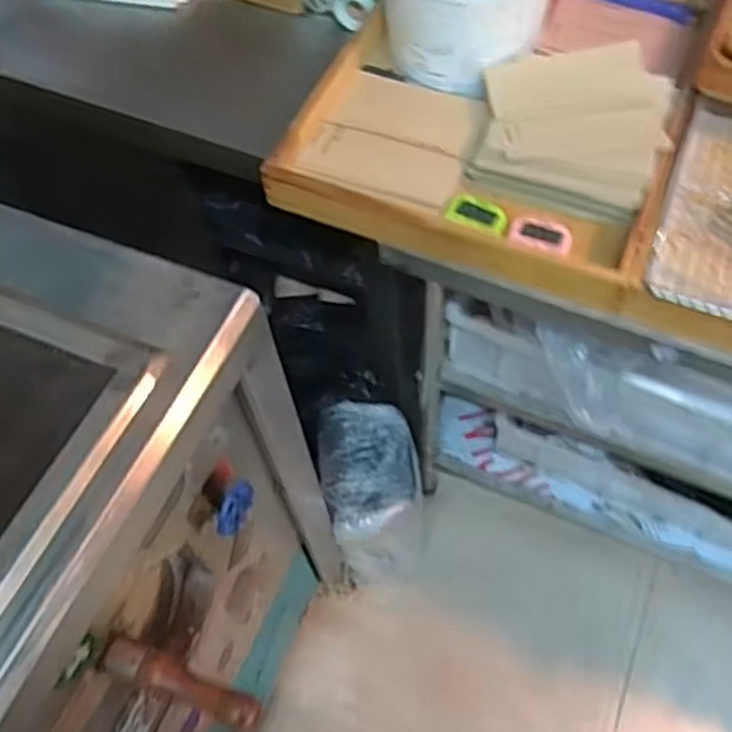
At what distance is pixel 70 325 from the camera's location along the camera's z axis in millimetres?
651

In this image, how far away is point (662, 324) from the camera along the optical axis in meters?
0.736

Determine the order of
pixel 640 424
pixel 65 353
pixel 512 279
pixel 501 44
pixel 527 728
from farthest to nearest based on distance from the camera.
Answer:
pixel 527 728
pixel 640 424
pixel 501 44
pixel 512 279
pixel 65 353

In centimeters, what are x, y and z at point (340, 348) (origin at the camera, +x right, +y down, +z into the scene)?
(-4.9, -3.5, 149.2)

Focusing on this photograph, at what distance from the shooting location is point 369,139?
0.892 meters

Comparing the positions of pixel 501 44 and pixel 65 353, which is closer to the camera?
pixel 65 353

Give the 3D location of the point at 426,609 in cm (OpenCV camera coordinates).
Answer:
(11.1, 44.6, 138.5)

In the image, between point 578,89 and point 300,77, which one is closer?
point 578,89

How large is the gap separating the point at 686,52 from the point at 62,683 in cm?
95.0

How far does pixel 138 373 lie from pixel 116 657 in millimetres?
292

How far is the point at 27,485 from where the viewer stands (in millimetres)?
573

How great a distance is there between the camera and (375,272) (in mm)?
1102

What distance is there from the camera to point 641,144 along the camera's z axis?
0.813 meters

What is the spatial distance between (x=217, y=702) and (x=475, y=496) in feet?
2.858

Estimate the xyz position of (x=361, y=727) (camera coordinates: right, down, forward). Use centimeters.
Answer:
(-0.6, 62.8, 132.2)

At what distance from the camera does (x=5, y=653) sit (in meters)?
0.518

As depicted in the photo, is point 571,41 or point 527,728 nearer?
point 571,41

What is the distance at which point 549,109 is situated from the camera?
2.747ft

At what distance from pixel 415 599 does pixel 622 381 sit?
0.608m

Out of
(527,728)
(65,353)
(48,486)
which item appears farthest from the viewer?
(527,728)

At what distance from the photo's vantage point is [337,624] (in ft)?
4.537

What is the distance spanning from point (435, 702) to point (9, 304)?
1017 mm

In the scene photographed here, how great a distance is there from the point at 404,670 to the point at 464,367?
0.598m
